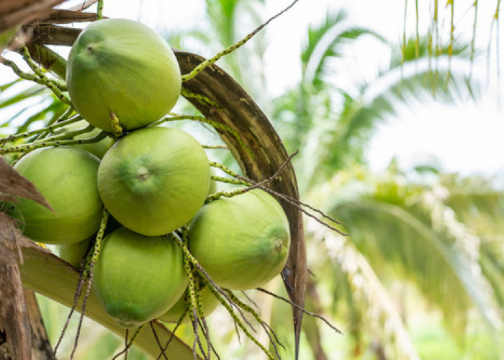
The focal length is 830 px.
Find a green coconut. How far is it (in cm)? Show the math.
Location: (122, 75)
Edge pixels: (72, 49), (176, 101)
Apparent size = √((176 − 72)² + (101 − 49)²) = 116 px
Real size ≈ 17.1 cm
Depth = focal length × real size / apparent size = 830 × 17.1 / 116 = 122.4 cm
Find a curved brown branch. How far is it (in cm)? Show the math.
Location: (257, 163)
Edge pixels: (196, 55), (298, 343)
Apparent size = √((298 − 196)² + (343 − 55)²) = 306 px
Real size ≈ 53.1 cm
Depth = focal length × real size / apparent size = 830 × 53.1 / 306 = 144.0 cm
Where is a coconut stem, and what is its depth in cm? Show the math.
Location: (90, 275)
Edge pixels: (71, 358), (104, 209)
Apparent size = √((104 − 71)² + (358 − 209)²) = 153 px
Real size ≈ 23.1 cm
Depth = focal length × real size / apparent size = 830 × 23.1 / 153 = 125.3 cm
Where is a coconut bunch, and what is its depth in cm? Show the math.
Location: (145, 187)
Edge pixels: (73, 45), (207, 312)
Apparent size = √((207 − 73)² + (312 − 45)²) = 299 px
Real size ≈ 45.1 cm
Depth = focal length × real size / apparent size = 830 × 45.1 / 299 = 125.2 cm
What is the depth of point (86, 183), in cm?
126.1
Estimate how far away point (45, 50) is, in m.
1.329
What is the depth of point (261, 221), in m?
1.321
